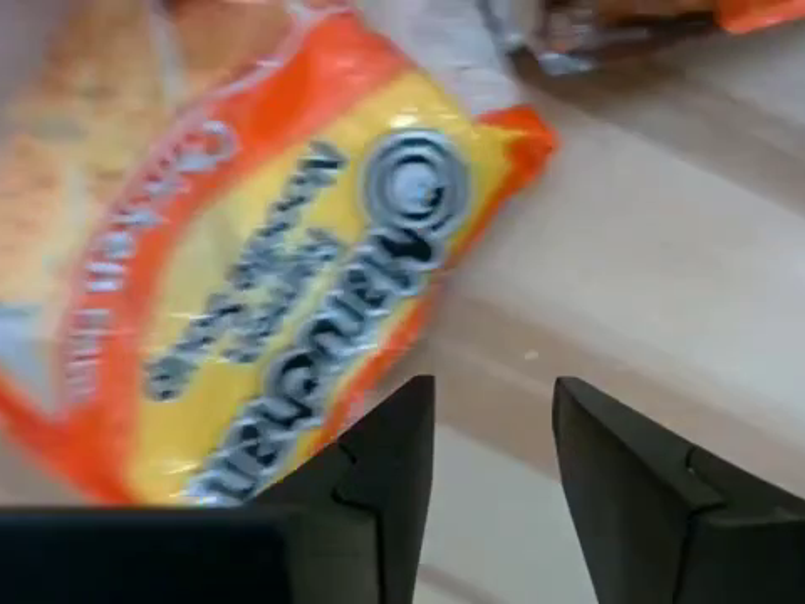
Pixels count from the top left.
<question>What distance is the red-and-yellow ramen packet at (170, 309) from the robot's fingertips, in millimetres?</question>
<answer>83</answer>
